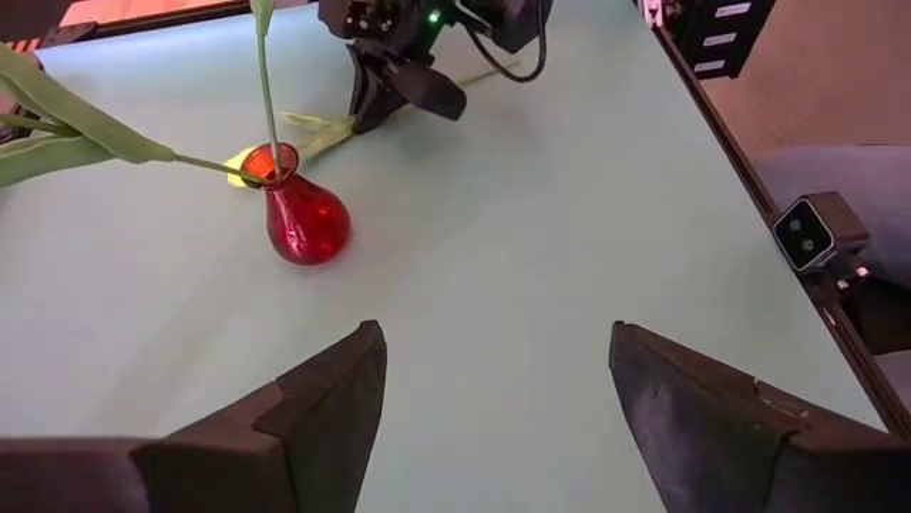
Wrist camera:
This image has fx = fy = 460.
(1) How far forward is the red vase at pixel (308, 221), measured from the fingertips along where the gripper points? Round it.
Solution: 10 inches
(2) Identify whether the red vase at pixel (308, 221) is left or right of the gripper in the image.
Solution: Left
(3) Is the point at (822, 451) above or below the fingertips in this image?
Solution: Below
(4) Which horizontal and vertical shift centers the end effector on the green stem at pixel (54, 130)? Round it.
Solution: Left by 8 inches / up by 2 inches
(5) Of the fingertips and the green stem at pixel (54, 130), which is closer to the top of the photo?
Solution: The green stem at pixel (54, 130)
